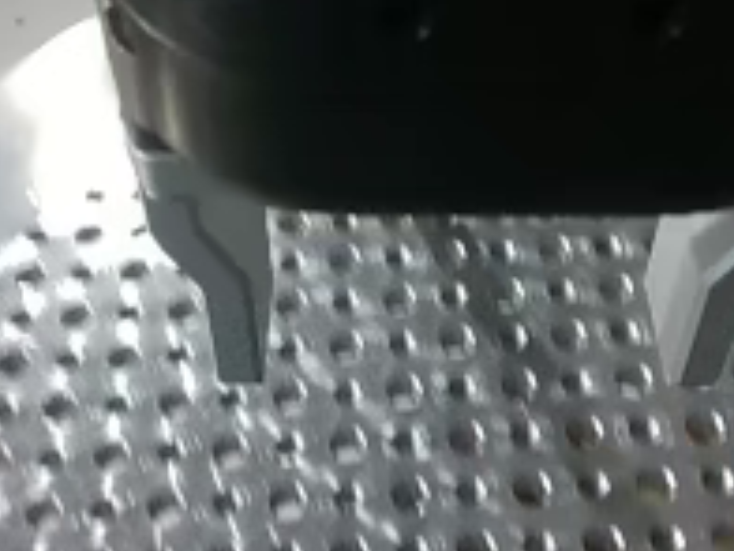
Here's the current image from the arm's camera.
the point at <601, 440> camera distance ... 270 mm
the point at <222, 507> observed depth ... 265 mm
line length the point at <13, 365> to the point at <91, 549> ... 59 mm
